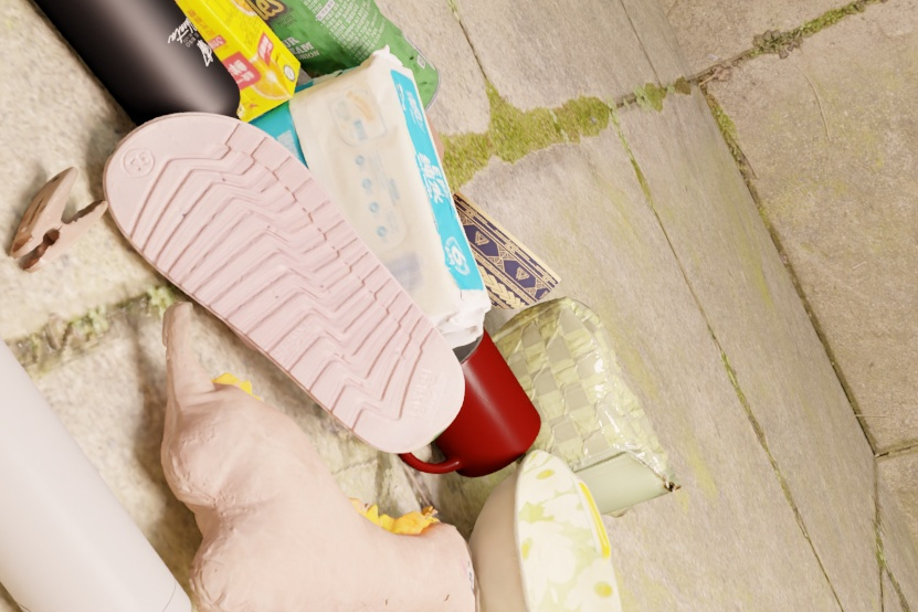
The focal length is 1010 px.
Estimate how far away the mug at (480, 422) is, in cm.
70.8
